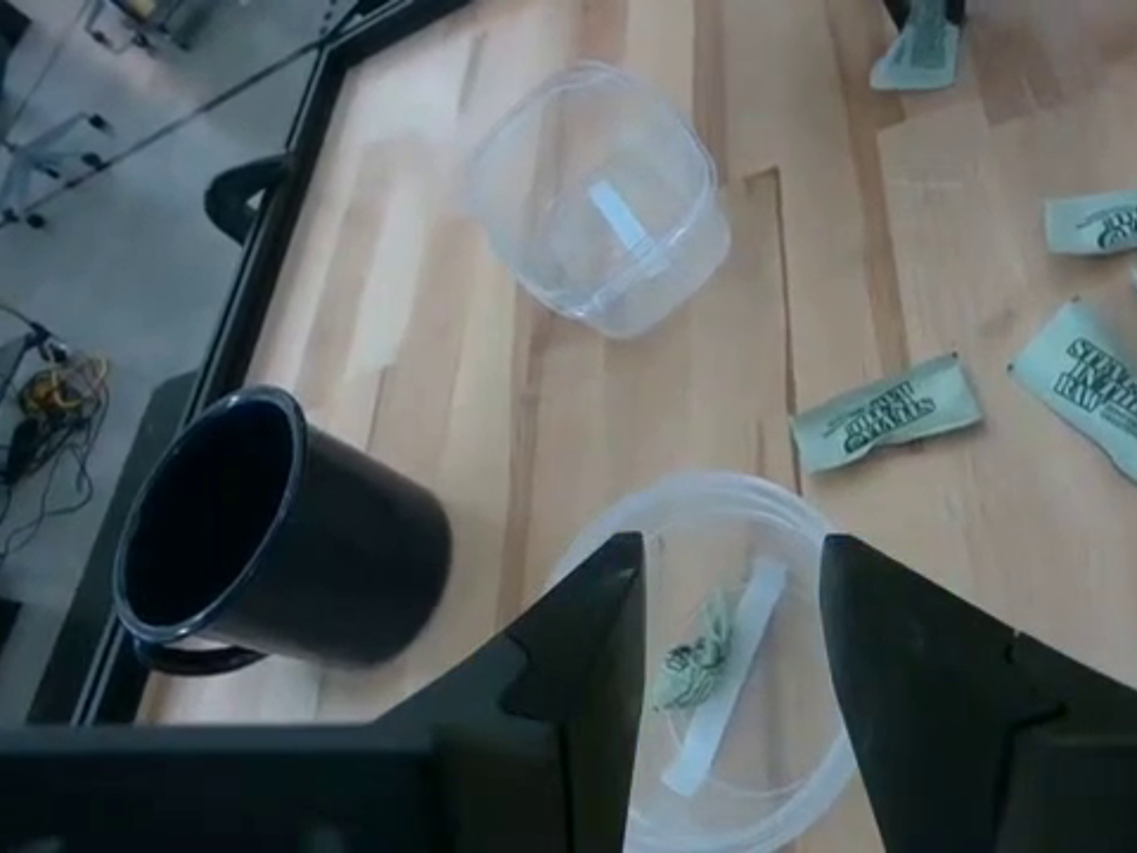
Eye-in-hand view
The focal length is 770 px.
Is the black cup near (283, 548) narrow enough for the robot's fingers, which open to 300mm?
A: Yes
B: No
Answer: A: Yes
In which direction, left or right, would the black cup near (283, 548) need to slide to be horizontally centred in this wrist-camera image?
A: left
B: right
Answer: B: right
